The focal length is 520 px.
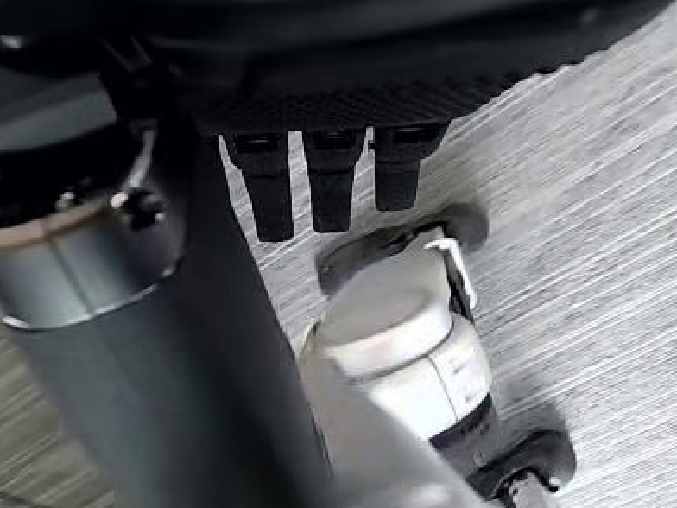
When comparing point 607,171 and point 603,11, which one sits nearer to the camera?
point 603,11

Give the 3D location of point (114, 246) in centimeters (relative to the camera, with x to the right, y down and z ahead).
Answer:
(-2.6, -0.1, 5.8)

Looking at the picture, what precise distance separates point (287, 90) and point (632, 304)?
637 millimetres

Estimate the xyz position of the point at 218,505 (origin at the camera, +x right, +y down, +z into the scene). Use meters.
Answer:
(-0.020, 0.041, 0.082)

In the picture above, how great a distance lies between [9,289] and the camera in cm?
5.8

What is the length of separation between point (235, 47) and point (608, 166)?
0.610 m

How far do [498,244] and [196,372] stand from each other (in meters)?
0.573

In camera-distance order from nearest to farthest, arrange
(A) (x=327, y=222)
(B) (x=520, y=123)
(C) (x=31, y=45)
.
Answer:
1. (C) (x=31, y=45)
2. (A) (x=327, y=222)
3. (B) (x=520, y=123)

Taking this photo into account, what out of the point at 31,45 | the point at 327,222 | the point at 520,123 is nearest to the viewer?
the point at 31,45

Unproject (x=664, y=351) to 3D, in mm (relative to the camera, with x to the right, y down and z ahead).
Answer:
(355, 109, 613)

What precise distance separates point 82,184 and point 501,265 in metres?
0.591

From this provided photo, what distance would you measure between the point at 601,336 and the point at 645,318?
47 mm

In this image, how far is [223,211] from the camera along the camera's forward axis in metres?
0.072

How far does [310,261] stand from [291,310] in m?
0.063

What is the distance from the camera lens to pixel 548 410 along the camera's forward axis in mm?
630

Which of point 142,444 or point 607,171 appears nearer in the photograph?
point 142,444

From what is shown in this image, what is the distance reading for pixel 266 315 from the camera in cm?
8.1

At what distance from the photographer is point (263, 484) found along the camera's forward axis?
8.4cm

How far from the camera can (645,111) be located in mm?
577

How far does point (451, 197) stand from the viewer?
1.945ft

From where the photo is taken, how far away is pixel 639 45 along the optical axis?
22.11 inches

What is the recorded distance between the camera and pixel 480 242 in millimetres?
602

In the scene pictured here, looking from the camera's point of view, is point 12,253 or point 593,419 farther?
point 593,419
